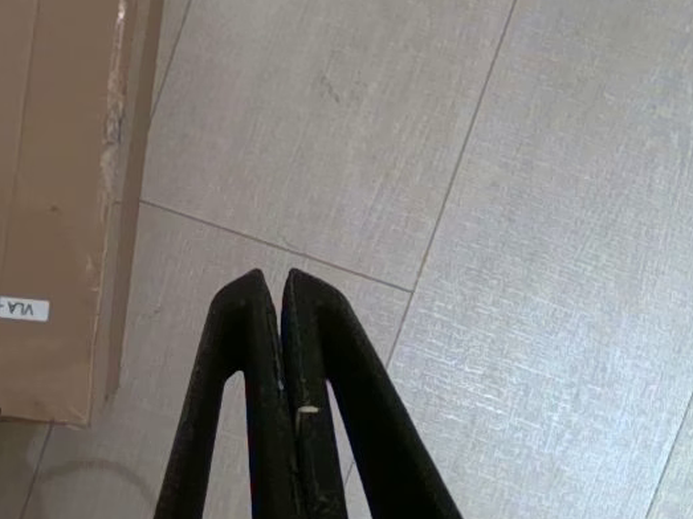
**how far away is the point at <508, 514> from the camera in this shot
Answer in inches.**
Roughly 26.2 in.

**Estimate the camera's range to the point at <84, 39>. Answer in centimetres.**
I'd estimate 45.0 cm.

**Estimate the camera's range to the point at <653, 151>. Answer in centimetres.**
Around 68.3 cm.

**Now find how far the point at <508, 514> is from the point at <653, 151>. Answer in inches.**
Estimated: 11.5 in.

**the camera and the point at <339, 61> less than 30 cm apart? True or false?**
False.

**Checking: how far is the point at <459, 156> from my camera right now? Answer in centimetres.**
Approximately 65.9 cm.

